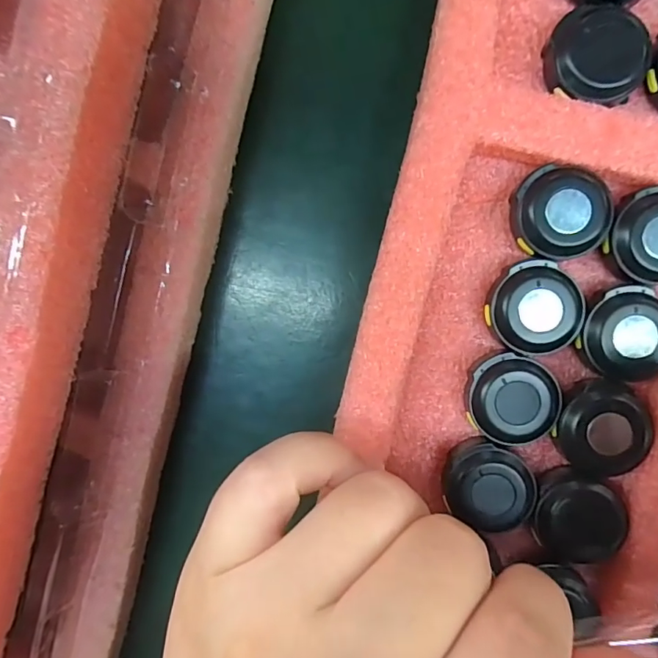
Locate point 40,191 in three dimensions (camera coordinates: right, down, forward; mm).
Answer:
(-66, -32, 112)

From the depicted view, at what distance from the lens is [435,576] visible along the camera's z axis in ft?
0.328

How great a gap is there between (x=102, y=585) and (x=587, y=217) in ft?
0.678

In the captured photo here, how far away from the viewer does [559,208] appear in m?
0.155

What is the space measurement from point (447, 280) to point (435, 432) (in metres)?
0.054

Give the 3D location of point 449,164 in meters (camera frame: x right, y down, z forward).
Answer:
(0.037, -0.051, 0.151)

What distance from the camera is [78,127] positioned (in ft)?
0.370

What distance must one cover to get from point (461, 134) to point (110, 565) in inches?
7.39

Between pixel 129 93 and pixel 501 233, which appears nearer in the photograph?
pixel 129 93

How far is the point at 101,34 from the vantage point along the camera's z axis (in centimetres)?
11.1

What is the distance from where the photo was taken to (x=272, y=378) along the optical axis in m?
0.192

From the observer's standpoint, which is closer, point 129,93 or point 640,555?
point 129,93

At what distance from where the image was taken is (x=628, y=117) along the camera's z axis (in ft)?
0.498

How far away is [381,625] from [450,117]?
13.7cm

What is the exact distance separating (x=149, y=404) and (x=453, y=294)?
0.112 meters

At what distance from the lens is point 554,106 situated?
0.498 feet

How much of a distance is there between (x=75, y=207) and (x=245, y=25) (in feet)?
0.281

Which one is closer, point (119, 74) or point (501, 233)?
point (119, 74)

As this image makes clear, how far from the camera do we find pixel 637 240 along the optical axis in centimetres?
15.5

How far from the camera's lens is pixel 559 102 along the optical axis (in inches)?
5.97

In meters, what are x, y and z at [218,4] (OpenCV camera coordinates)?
(-0.035, -0.104, 0.156)
